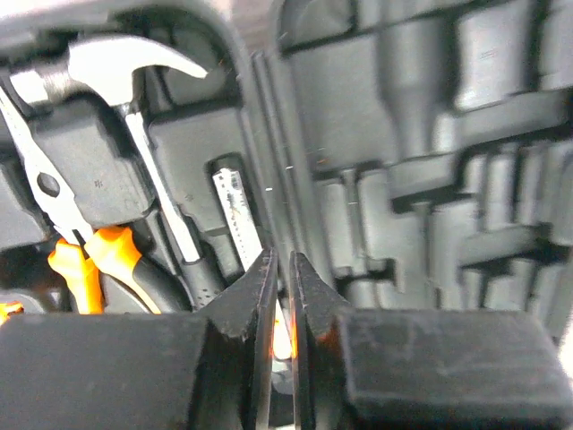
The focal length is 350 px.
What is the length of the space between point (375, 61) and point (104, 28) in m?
0.11

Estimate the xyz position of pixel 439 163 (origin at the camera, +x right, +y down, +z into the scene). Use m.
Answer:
(0.079, -0.028, 0.181)

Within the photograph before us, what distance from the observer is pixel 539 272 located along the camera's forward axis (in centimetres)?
20.3

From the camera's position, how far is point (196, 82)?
155mm

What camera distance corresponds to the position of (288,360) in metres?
0.22

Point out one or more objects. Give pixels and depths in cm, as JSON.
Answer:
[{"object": "hammer", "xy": [126, 67], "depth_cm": 13.4}]

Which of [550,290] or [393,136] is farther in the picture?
[550,290]

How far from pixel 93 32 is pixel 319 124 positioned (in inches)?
3.77

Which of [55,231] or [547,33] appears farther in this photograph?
[55,231]

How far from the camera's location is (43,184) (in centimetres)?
15.9

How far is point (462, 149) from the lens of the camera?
0.580 ft

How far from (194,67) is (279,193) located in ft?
0.20

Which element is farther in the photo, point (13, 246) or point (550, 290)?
point (550, 290)

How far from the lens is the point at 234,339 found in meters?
0.05

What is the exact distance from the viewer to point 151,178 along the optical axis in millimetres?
159

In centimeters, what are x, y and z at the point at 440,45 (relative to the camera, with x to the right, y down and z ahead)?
(6.6, -7.3, 14.8)

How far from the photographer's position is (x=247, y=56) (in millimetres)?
129

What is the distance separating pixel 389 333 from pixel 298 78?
0.14m
